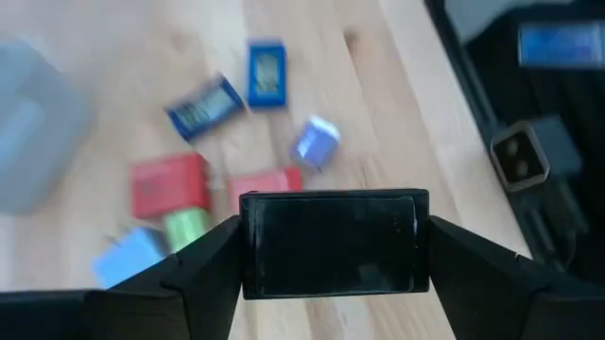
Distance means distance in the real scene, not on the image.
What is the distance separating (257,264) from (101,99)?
295 mm

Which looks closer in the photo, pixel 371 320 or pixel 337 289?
pixel 337 289

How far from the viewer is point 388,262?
0.097m

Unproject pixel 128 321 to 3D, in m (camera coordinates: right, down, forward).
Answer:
(-0.027, 0.023, 0.046)

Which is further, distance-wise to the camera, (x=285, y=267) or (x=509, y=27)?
(x=509, y=27)

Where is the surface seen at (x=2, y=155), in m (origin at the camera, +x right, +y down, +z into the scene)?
(-0.218, -0.013, 0.218)

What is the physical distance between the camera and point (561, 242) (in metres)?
0.241

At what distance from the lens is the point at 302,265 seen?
0.096 m

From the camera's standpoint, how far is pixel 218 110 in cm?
27.7

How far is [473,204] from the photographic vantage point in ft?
0.872

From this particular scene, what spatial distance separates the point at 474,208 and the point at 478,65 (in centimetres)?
14.5

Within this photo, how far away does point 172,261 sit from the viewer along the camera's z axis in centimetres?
7.1

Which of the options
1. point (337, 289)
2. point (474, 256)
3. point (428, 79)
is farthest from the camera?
point (428, 79)

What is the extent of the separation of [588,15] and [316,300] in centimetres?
39.7

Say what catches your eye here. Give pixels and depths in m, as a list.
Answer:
- black block [331,242]: 0.096 m

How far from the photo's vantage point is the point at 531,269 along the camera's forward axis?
67 millimetres

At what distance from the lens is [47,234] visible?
10.33 inches

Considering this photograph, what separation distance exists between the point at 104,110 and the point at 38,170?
3.13 inches
